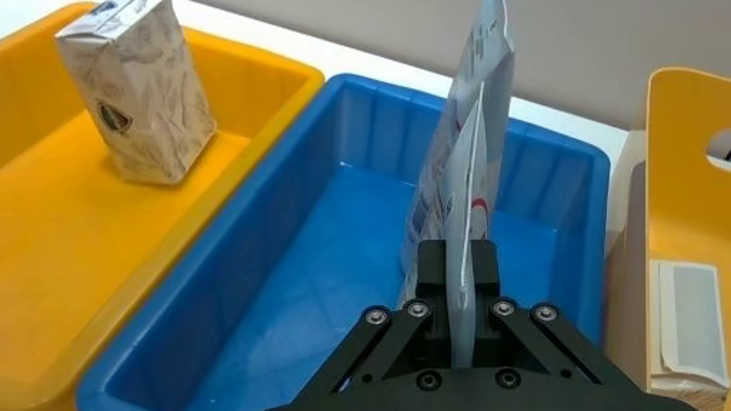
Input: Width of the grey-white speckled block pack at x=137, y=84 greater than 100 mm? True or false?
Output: false
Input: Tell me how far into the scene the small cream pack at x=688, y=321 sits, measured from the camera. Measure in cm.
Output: 21.1 cm
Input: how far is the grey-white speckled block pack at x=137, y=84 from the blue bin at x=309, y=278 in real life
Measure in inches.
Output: 5.4 in
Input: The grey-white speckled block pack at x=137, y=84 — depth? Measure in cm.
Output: 29.2 cm
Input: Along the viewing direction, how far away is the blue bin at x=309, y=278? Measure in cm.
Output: 31.5 cm
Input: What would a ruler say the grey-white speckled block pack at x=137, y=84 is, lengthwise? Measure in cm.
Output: 10.4 cm
